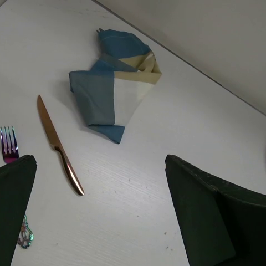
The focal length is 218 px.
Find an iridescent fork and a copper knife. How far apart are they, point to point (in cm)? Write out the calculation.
Iridescent fork: pixel (9, 145), depth ~ 38.0 cm
Copper knife: pixel (60, 147), depth ~ 41.3 cm
Difference across the image ~ 8.3 cm
Depth difference = 41.3 - 38.0 = 3.3 cm
Straight-line distance = sqrt(difference across the image**2 + depth difference**2) = sqrt(8.3**2 + 3.3**2) = 8.9 cm
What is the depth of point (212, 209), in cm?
8.5
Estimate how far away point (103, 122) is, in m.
0.440
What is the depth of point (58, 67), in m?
0.474
